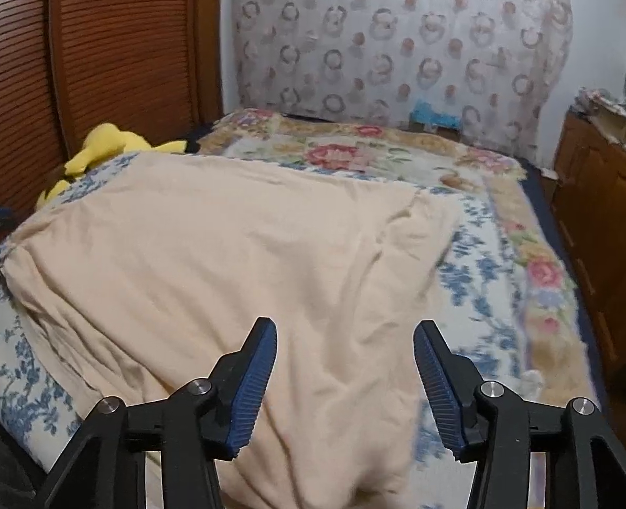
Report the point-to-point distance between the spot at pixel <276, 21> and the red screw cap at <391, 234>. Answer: Not visible
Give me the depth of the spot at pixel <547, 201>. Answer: About 101.9 cm
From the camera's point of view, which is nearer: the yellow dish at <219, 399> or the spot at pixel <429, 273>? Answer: Not found
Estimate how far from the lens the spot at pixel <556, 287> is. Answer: About 62.9 cm
